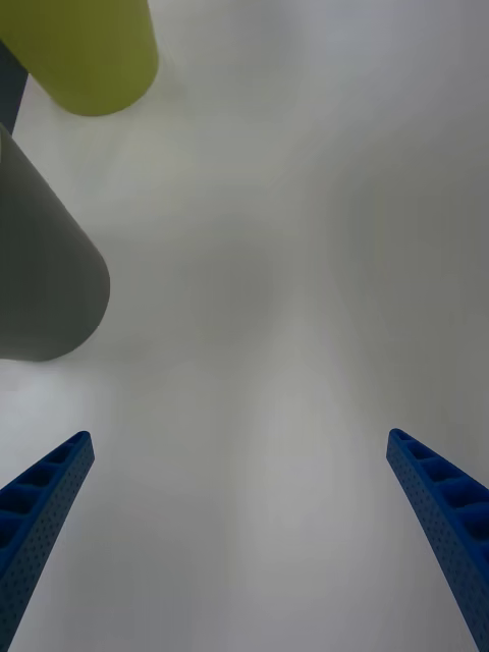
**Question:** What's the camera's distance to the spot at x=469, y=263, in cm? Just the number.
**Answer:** 41.9

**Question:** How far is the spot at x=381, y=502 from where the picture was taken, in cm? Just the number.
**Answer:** 37.1

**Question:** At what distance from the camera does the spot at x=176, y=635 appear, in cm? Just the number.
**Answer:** 36.4

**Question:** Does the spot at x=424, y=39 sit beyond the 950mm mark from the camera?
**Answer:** No.

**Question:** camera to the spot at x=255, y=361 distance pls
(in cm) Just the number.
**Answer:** 41.7

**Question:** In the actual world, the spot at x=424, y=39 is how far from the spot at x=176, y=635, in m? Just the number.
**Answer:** 0.715

